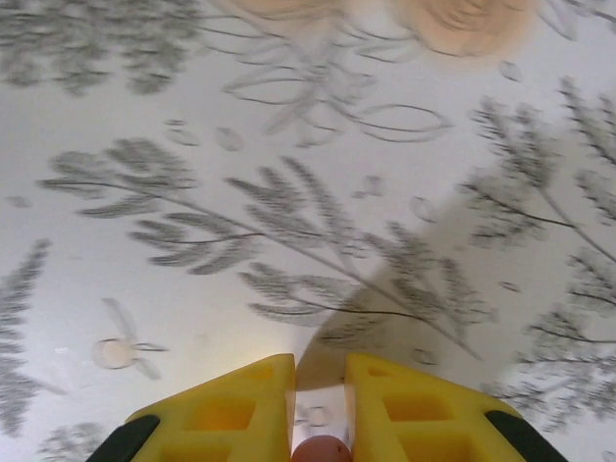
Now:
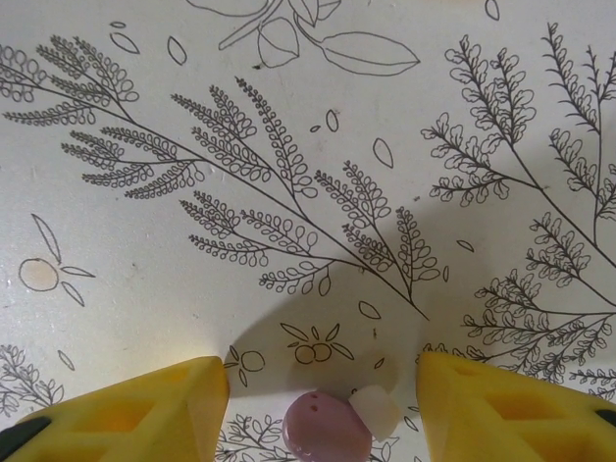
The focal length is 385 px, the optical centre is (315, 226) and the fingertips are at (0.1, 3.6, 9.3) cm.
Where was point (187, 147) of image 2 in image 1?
[245, 224]
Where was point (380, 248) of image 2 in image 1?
[428, 298]
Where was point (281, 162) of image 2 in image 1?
[330, 228]
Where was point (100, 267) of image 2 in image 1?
[171, 341]
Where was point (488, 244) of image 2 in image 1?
[531, 283]
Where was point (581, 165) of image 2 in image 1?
[611, 201]
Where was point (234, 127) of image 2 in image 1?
[287, 201]
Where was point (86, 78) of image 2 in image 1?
[151, 172]
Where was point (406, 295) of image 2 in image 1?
[458, 340]
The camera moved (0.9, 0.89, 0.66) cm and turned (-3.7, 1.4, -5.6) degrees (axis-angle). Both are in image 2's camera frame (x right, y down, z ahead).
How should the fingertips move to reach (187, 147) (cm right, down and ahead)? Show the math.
Same point in image 1: (245, 224)
Lens distortion: small
Without the rotation = (245, 224) rotated by (3.7, -1.4, 5.6) degrees = (237, 192)
Parallax in x = 237 − 187 = 50 px
Pixels from centre = 237 − 315 = -78 px
Depth = (focal length × move right − pixels from centre × move ahead) ÷ parallax = (385 × 0.9 − (-78) × 0.66) ÷ 50 = (346.5 − (-51.48)) ÷ 50 = 397.98 ÷ 50 = 8.0 cm
Right of the camera = (x − centre x) × depth ÷ focal length = (187 − 315) × 8.0 ÷ 385 = -2.7 cm
Down from the camera = (y − centre y) × depth ÷ focal length = (147 − 226) × 8.0 ÷ 385 = -1.6 cm
Offset = (right, down, depth) − fingertips = (-2.7, -1.6, 8.0) − (0.1, 3.6, 9.3) = (-2.8, -5.2, -1.3) cm
Would closing now pinch that exact spot? no
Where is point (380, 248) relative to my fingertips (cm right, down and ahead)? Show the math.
Same point in image 1: (428, 298)
Lens distortion: small
Without the rotation = (428, 298) rotated by (3.7, -1.4, 5.6) degrees = (411, 282)
Parallax in y = 282 − 248 = 34 px
Pixels from centre = 282 − 226 = 56 px
Depth = (focal length × move down − pixels from centre × move ahead) ÷ parallax = (385 × 0.89 − 56 × 0.66) ÷ 34 = (342.65 − 36.96) ÷ 34 = 305.69 ÷ 34 = 9.0 cm
Right of the camera = (x − centre x) × depth ÷ focal length = (380 − 315) × 9.0 ÷ 385 = 1.5 cm
Down from the camera = (y − centre y) × depth ÷ focal length = (248 − 226) × 9.0 ÷ 385 = 0.5 cm
Offset = (right, down, depth) − fingertips = (1.5, 0.5, 9.0) − (0.1, 3.6, 9.3) = (1.4, -3.1, -0.3) cm
Would closing now pinch that exact spot? no
